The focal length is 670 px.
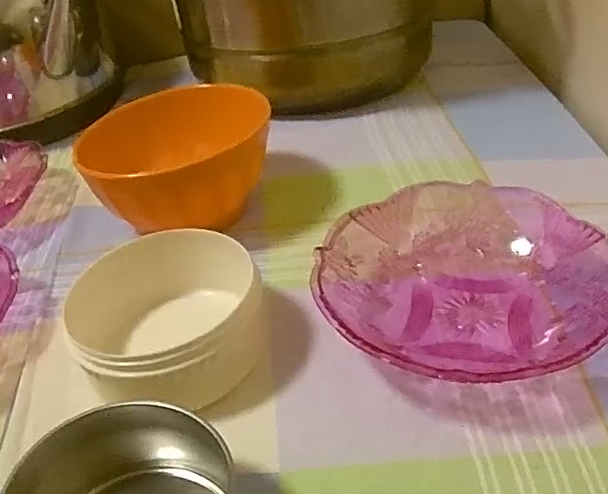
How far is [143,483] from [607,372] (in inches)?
10.37

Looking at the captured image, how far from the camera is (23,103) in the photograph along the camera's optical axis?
683mm

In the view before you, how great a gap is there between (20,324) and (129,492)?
0.200m

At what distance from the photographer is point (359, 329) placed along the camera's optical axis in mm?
360

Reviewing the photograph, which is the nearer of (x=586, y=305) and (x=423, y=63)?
(x=586, y=305)

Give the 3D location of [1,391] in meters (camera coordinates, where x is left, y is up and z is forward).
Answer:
(0.199, -0.088, 0.410)

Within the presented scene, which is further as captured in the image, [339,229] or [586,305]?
[339,229]

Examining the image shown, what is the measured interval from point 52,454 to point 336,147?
1.253 ft

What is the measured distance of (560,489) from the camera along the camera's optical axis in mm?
299

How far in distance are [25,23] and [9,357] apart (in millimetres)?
388

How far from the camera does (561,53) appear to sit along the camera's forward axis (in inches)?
25.41

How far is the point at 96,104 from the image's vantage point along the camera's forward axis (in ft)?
2.395

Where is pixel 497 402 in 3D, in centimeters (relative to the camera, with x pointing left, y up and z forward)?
(-10.4, -8.0, 34.9)

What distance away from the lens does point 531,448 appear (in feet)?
1.052

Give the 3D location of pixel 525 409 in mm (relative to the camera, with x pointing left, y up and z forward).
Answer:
(-119, -83, 343)

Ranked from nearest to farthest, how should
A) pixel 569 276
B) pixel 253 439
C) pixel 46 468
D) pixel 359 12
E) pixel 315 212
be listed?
pixel 46 468 < pixel 253 439 < pixel 569 276 < pixel 315 212 < pixel 359 12

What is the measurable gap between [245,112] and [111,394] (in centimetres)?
26.2

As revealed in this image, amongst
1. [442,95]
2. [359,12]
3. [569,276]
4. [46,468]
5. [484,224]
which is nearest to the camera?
[46,468]

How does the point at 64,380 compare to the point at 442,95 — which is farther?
the point at 442,95

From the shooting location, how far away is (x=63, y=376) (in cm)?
40.9

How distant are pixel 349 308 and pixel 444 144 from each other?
0.255m

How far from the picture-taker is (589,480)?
30.0 cm

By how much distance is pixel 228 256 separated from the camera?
1.390ft
